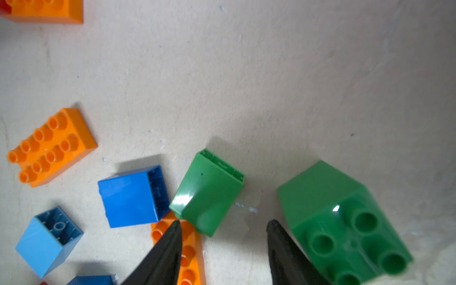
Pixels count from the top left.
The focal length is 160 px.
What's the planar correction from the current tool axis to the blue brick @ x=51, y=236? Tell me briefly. Go 13.1 cm to the left and 2.5 cm down.
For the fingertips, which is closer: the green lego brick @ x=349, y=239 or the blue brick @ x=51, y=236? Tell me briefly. The green lego brick sits closer.
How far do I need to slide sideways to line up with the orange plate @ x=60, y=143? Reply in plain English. 11.6 cm to the left to line up with the orange plate @ x=60, y=143.
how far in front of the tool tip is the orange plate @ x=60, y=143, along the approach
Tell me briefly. I'd say 3.6 cm.
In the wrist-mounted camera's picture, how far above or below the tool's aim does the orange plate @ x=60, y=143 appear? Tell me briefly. 3.7 cm up in the wrist view.
